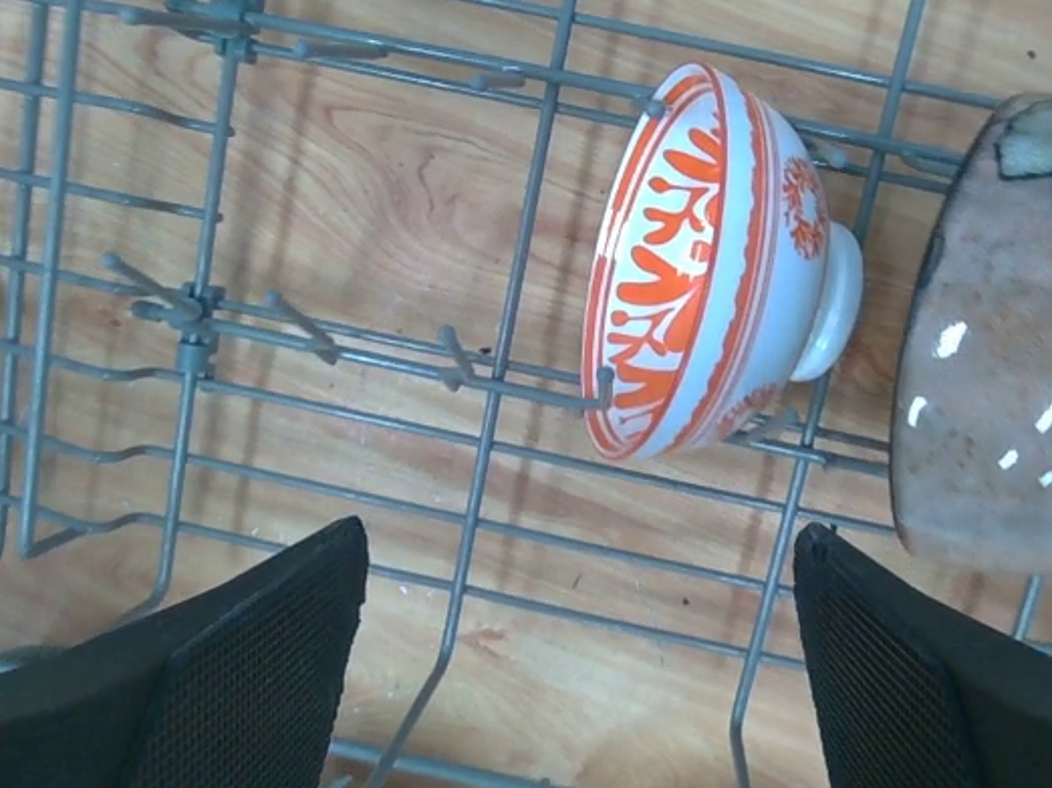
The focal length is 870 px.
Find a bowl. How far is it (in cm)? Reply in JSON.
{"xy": [724, 295], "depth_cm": 20.3}
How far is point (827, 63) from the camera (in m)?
0.309
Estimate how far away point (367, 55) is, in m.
0.294
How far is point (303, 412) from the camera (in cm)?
34.0
